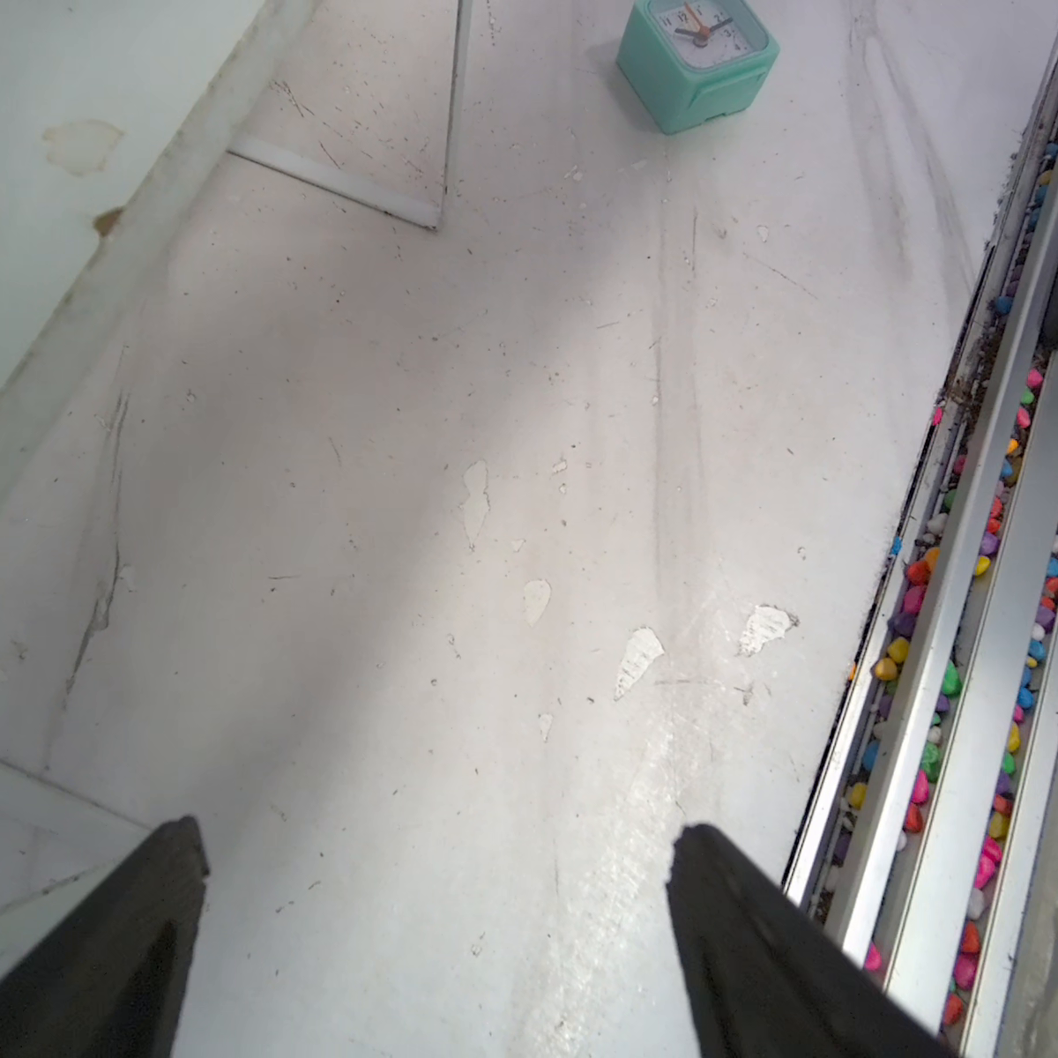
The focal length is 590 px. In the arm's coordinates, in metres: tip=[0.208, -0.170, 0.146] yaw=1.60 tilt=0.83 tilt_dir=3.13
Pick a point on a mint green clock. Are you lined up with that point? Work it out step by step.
Mint green clock: pixel (698, 49)
Going straight down, the gripper lands at: (434, 803)
Gap right in the picture ≈ 0.140 m
Gap up in the picture ≈ 0.344 m
Picture right, in the arm's axes = (cos(yaw), sin(yaw)) = (cos(1.60), sin(1.60)) = (-0.029, 1.000)
Picture up, in the arm's axes = (-sin(yaw), cos(yaw)) = (-1.000, -0.029)
Move = gap right × picture right + gap up × picture up = 0.140 × (-0.029, 1.000) + 0.344 × (-1.000, -0.029) = (-0.348, 0.130) m
Target = tip + move = (0.208, -0.170) + (-0.348, 0.130) = (-0.140, -0.040) m
Distance to move = √((-0.348)² + 0.130²) = 0.371 m
Lined up (within 0.02 m)? 0.371 ≥ 0.02, so no
